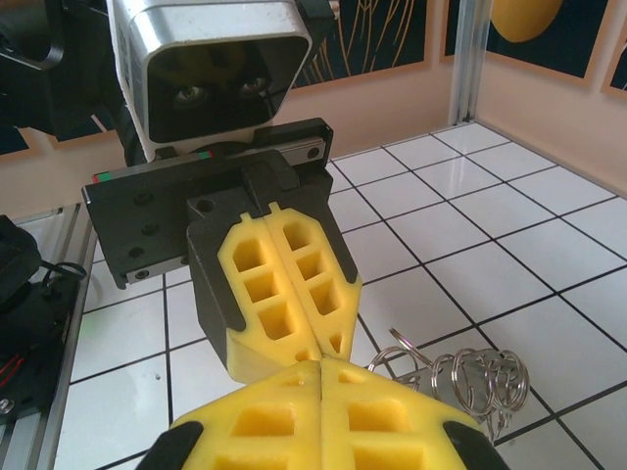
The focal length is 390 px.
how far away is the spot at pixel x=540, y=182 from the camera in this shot About 22.1 inches.
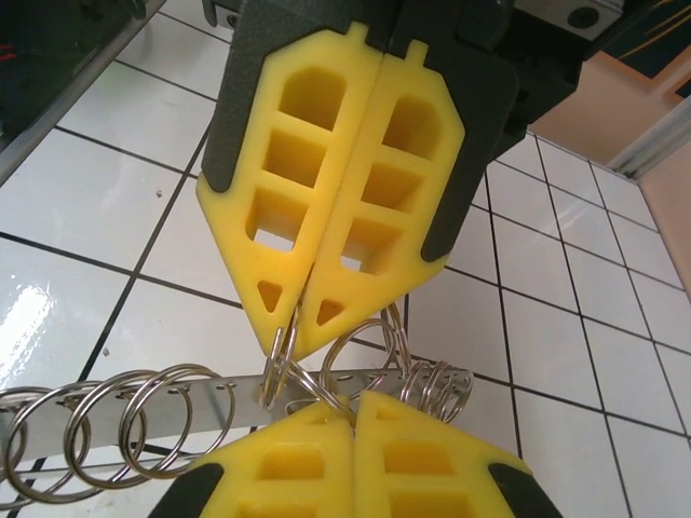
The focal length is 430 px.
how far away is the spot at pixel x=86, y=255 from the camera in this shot About 10.8 inches.
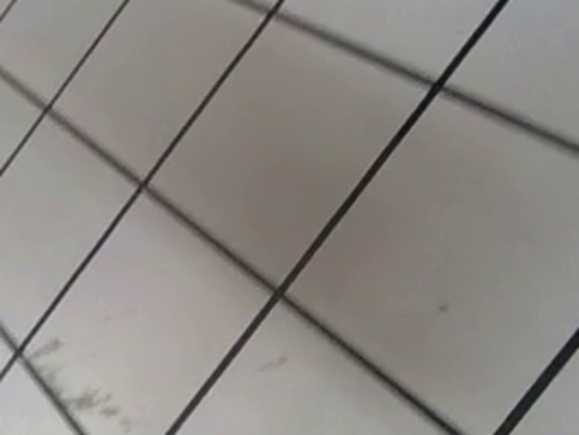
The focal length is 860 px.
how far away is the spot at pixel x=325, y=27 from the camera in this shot About 15.3 inches.
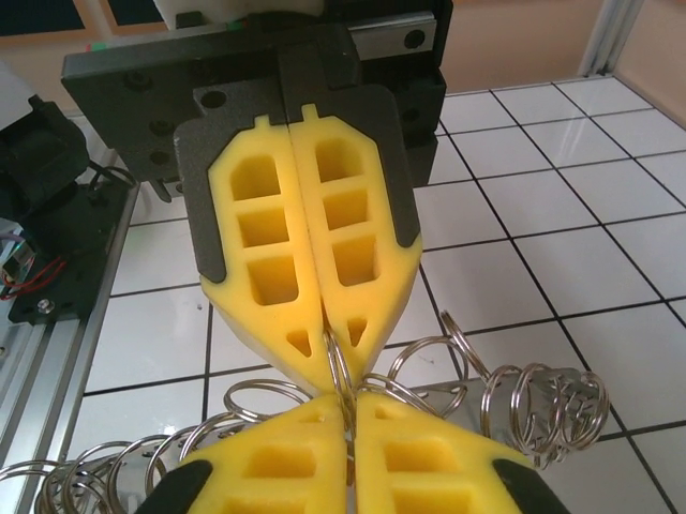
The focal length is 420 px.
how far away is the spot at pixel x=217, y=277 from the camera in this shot About 3.6 inches.
